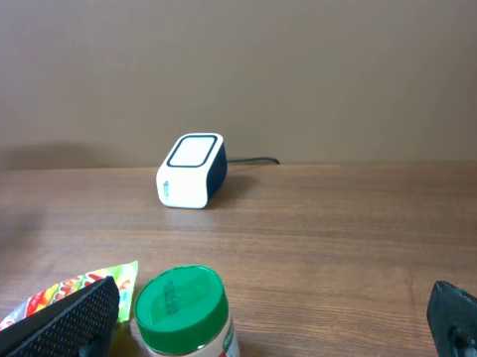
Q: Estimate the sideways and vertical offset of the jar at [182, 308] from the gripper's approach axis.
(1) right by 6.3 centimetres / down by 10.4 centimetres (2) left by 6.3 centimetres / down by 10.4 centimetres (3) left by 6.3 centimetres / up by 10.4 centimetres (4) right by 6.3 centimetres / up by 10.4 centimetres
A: 2
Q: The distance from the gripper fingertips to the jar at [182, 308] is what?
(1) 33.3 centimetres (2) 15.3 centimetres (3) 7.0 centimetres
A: 2
